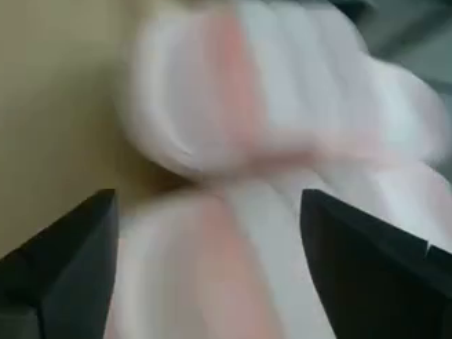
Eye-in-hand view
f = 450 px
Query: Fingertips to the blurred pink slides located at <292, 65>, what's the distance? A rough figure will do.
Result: 5 inches.
